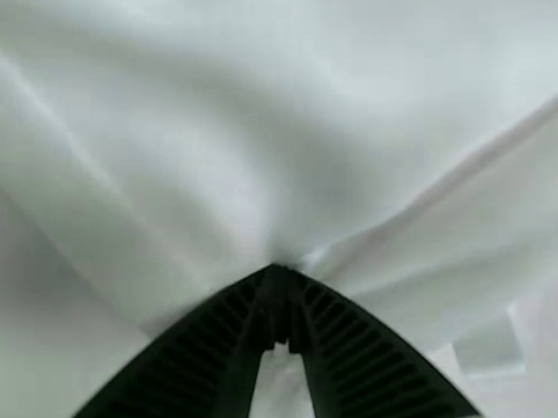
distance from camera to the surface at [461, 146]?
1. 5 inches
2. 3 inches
1
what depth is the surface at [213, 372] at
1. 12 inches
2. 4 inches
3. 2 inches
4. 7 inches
2
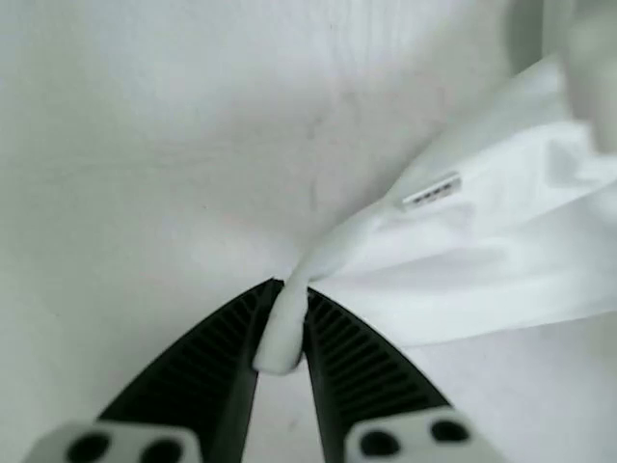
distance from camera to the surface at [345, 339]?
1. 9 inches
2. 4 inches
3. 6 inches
2
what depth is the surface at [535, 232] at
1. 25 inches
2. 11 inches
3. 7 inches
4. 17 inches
3
